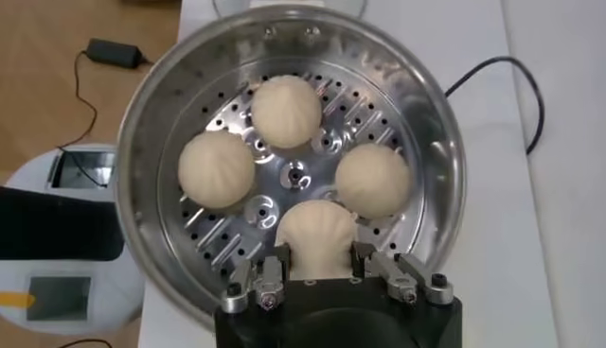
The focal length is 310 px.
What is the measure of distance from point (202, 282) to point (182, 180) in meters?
0.098

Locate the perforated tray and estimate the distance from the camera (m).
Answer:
(232,241), 0.310 m

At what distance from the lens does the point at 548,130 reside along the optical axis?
0.485 meters

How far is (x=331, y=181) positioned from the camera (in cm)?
32.9

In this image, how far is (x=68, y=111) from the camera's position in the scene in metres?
1.307

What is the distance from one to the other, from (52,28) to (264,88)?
5.457ft

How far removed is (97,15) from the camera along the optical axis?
143.4cm

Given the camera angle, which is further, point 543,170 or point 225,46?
point 543,170

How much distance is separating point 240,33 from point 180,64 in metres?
0.066

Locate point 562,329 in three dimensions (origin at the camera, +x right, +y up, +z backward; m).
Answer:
(0.349, -0.207, -0.424)

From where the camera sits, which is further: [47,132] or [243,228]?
[47,132]

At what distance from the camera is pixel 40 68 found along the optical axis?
1.352 meters

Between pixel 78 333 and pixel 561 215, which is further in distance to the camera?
pixel 78 333

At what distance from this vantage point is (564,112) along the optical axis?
491mm

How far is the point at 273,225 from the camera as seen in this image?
31.6cm

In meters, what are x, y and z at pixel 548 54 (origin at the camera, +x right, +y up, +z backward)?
(0.400, 0.204, -0.514)

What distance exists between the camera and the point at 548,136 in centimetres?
48.3

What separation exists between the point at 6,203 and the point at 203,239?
2.177ft
